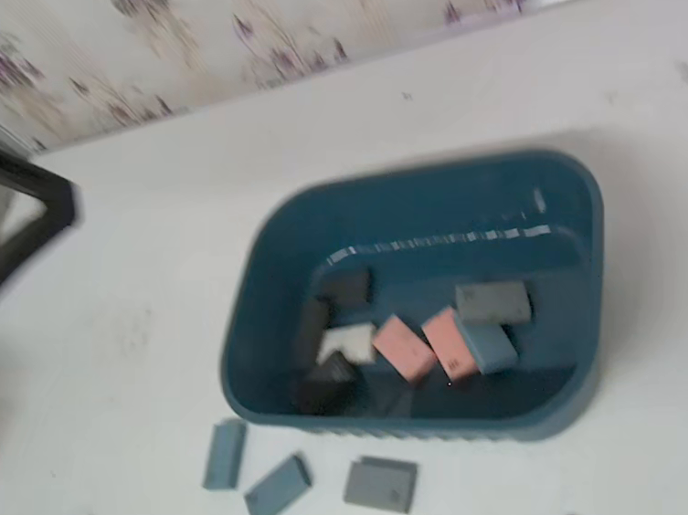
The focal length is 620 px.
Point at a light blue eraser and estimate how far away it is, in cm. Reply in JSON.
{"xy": [282, 485], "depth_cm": 41.6}
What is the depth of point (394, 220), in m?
0.447
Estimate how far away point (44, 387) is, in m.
0.578
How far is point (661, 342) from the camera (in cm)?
35.7
